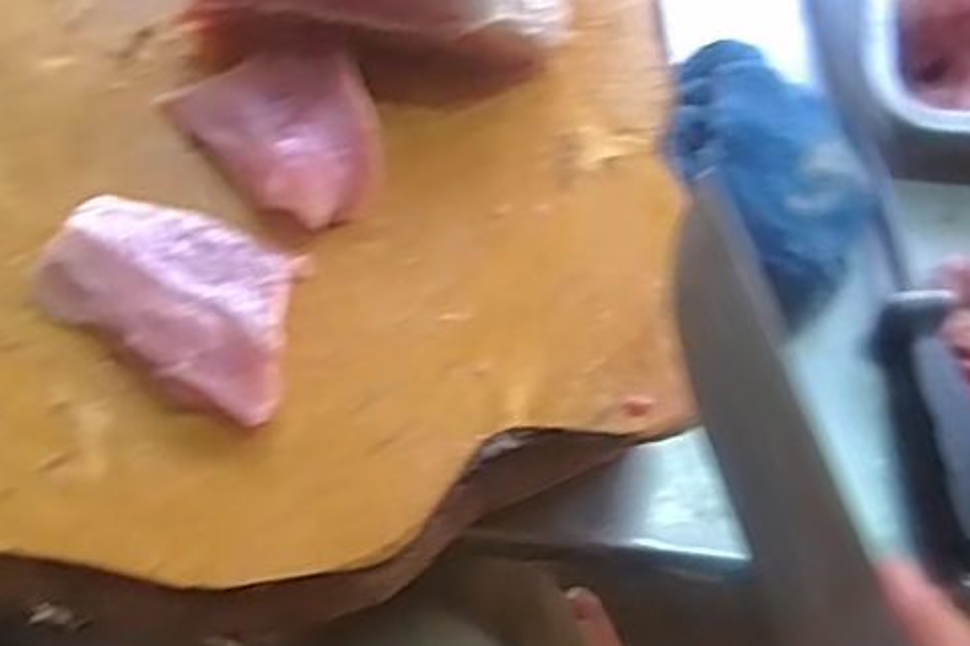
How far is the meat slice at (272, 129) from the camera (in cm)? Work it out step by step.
Edges: (169, 119), (378, 119)
Real size ≈ 8.6 cm
Size in the image = 378 − 169 = 209 px
Focal length ≈ 1130 px
Depth = focal length × real size / size in the image = 1130 × 8.6 / 209 = 46.5 cm
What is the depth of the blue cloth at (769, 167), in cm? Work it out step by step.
Edges: (677, 64), (839, 287)
Real size ≈ 13.6 cm
Size in the image = √((839 − 677)² + (287 − 64)²) = 276 px
Depth = focal length × real size / size in the image = 1130 × 13.6 / 276 = 55.7 cm
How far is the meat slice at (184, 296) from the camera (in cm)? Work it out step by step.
Edges: (42, 254), (282, 372)
Real size ≈ 10.5 cm
Size in the image = √((282 − 42)² + (372 − 254)²) = 267 px
Depth = focal length × real size / size in the image = 1130 × 10.5 / 267 = 44.4 cm
